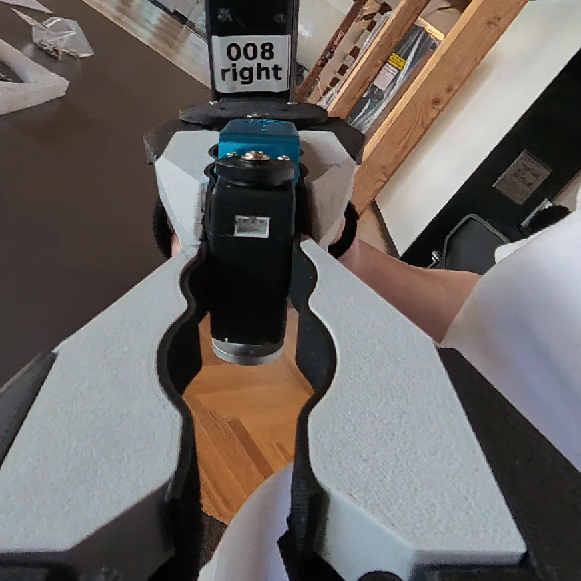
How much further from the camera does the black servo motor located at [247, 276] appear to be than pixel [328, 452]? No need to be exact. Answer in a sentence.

Subtracting the depth of pixel [328, 452] from that of the black servo motor located at [247, 276] gives 58 millimeters.

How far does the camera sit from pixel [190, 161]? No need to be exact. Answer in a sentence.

From the viewpoint of this photo, pixel [190, 161] is 191 millimeters away.

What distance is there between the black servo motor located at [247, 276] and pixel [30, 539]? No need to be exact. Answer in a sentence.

The vector from the black servo motor located at [247, 276] to pixel [30, 539] has a length of 81 millimeters.

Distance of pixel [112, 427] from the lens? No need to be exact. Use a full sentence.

The distance between the camera and pixel [112, 427] comes out to 78 millimeters.

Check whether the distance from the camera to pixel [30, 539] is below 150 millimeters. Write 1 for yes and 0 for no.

1

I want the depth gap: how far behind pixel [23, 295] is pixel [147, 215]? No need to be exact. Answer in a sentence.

Pixel [147, 215] is more remote from the camera than pixel [23, 295] by 145 millimeters.

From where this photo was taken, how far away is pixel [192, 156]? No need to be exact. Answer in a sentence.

From the viewpoint of this photo, pixel [192, 156] is 197 millimeters away.

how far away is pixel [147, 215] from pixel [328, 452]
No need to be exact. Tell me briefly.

The distance separating pixel [328, 452] and pixel [147, 215] is roughly 340 millimeters.

